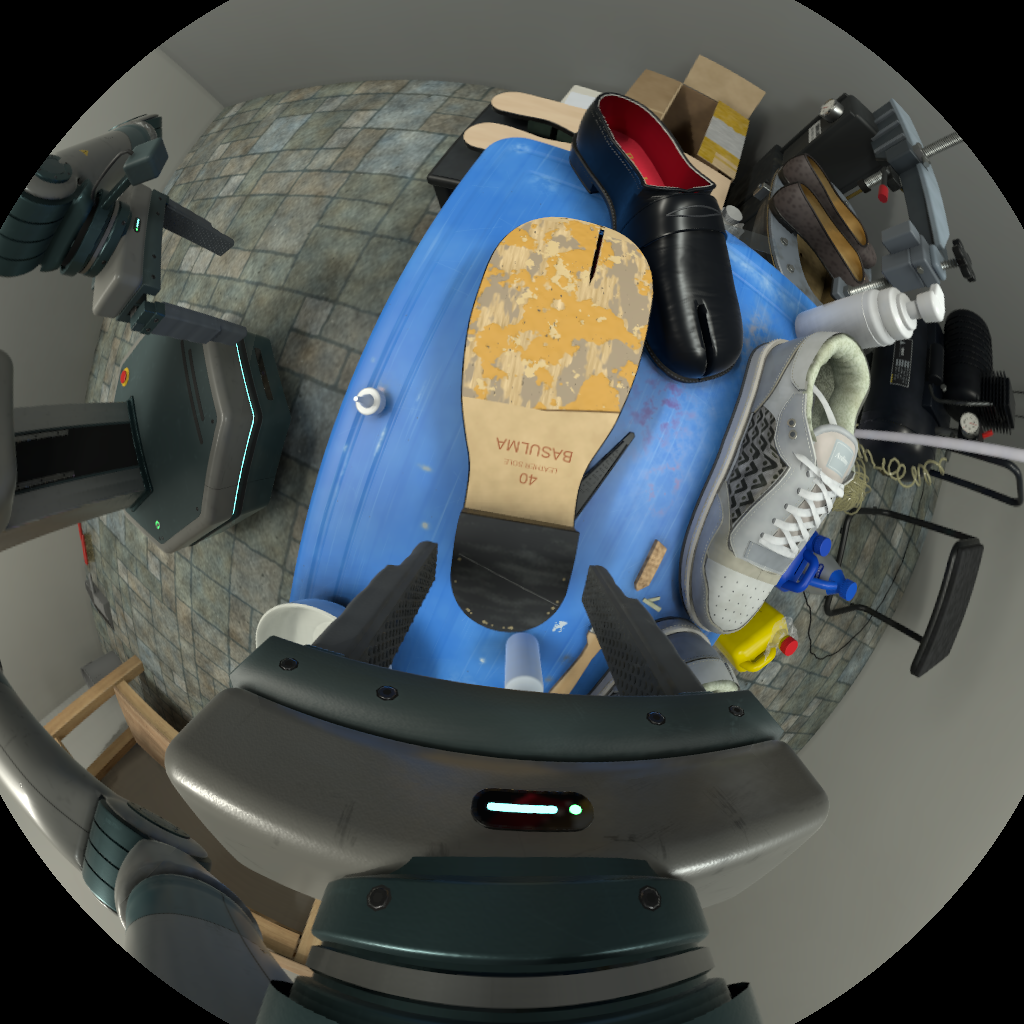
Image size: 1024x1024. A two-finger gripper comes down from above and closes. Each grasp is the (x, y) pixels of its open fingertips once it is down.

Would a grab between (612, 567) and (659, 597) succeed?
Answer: No

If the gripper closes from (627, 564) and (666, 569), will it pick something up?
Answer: Yes

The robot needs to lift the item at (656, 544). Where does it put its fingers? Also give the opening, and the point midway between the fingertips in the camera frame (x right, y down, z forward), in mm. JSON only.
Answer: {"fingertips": [[632, 559], [663, 571]], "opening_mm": 35, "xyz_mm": [124, 48, 301]}

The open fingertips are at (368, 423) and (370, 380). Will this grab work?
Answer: Yes

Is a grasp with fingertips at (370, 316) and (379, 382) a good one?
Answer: No

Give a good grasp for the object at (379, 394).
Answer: [[365, 427], [377, 376]]

